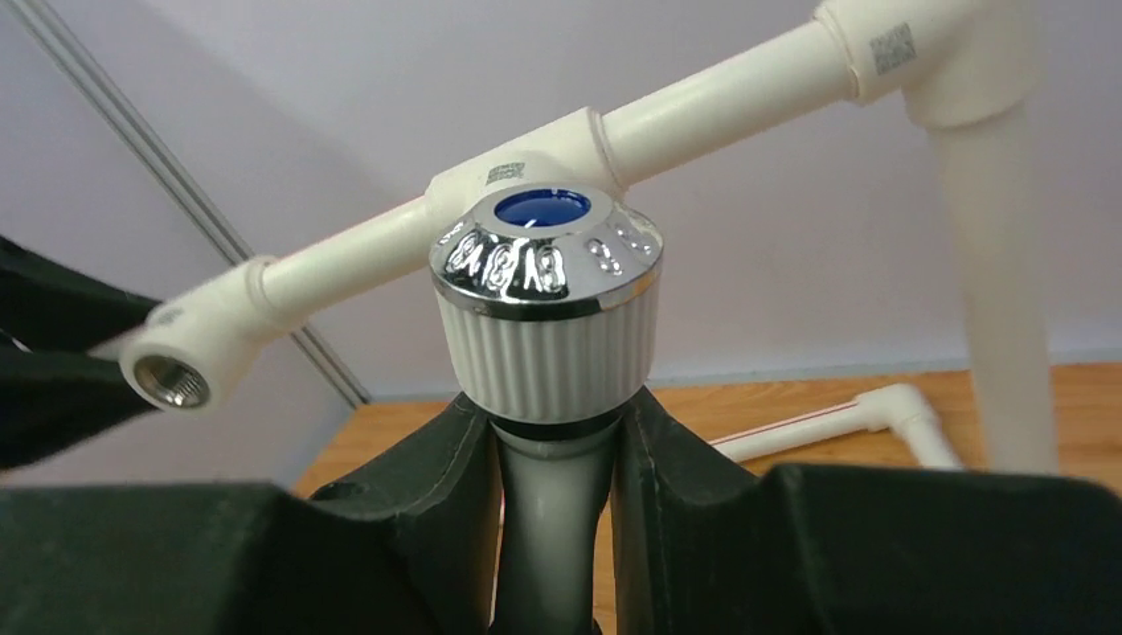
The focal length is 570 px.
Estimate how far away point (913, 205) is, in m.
0.47
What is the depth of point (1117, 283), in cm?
44.3
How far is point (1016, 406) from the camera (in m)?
0.22
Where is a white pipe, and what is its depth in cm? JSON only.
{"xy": [785, 78], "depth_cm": 17.3}
